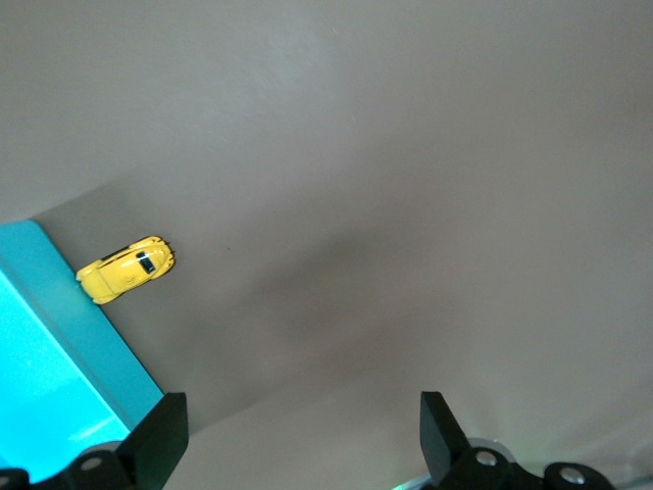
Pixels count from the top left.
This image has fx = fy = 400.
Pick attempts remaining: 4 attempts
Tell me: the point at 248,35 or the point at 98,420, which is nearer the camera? the point at 248,35
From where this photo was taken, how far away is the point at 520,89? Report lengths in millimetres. 460 mm
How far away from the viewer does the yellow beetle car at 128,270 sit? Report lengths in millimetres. 441 mm
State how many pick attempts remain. 4 attempts
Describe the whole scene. A mostly empty grey surface fills the view, with soft shadows across it. On the left, a yellow toy car rests next to a shiny blue object that is cut off by the frame. Two black gripper fingers with round metal fasteners reach in from the bottom.
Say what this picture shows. A small yellow toy car sits beside a bright blue object on a plain grey surface, with black gripper fingers at the bottom edge.
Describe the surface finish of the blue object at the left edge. It has a smooth, glossy finish with bright reflections on it.
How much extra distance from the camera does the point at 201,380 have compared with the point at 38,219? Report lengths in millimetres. 79 mm
